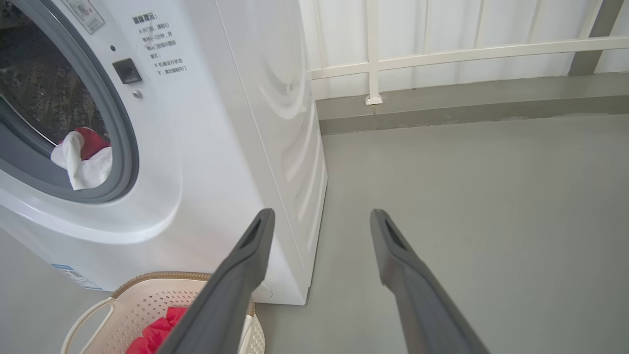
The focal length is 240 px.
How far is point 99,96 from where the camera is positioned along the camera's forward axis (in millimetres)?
252

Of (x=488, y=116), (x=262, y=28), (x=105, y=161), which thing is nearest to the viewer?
(x=262, y=28)

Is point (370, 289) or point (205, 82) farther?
point (370, 289)

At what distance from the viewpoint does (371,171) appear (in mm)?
834

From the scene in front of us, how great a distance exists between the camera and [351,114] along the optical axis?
107.4 centimetres

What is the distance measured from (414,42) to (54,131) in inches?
47.62

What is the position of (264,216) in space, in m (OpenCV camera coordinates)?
(-0.020, 0.008, 0.101)

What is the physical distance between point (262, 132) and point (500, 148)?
882mm

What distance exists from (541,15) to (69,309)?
5.825ft

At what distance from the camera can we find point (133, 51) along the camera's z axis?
0.220 m

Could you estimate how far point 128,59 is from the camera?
0.225 metres

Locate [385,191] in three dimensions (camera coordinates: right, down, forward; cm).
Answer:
(22.4, -1.8, 74.5)

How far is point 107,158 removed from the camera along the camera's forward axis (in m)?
0.411

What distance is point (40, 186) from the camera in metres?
0.384

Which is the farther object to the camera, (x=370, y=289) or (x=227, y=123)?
(x=370, y=289)

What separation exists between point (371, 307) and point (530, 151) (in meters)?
0.767

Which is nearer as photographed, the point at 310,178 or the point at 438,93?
the point at 310,178

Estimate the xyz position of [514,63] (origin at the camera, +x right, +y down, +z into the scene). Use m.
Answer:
(0.930, -0.618, 1.064)

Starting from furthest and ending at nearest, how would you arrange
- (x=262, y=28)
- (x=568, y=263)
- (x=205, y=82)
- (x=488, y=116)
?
(x=488, y=116) → (x=568, y=263) → (x=262, y=28) → (x=205, y=82)

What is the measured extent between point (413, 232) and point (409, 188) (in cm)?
18.2

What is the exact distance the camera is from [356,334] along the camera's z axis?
452mm

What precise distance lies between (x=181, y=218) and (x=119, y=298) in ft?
0.829

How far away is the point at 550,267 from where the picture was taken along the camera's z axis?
1.562 ft
